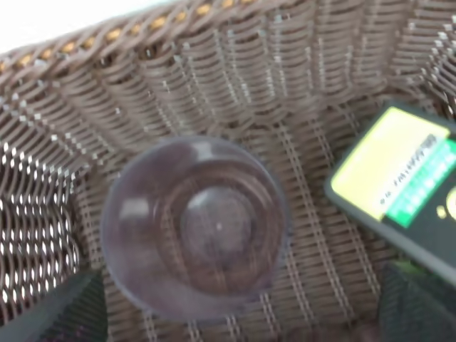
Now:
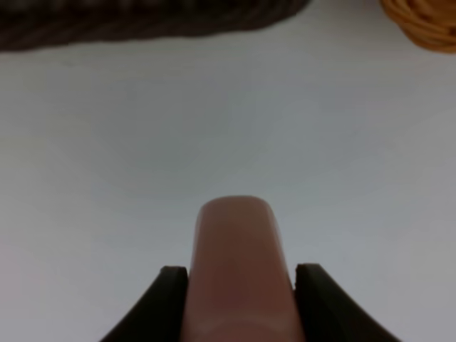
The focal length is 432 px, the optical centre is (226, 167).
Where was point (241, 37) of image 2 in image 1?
out of view
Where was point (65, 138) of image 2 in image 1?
out of view
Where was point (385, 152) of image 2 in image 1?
out of view
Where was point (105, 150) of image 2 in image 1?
out of view
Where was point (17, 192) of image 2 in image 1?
out of view
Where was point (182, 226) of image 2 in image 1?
out of view
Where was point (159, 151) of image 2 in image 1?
out of view
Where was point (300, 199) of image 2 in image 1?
out of view
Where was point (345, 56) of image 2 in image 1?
out of view
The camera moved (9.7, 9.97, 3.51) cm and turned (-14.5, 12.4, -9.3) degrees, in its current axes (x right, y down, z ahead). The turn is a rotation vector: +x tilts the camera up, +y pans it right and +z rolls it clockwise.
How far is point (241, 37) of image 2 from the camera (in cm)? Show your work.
Match in image 1: out of view, so can't triangulate
Depth ≈ 22.9 cm
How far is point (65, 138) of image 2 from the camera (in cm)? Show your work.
Match in image 1: out of view, so can't triangulate
Depth ≈ 22.3 cm
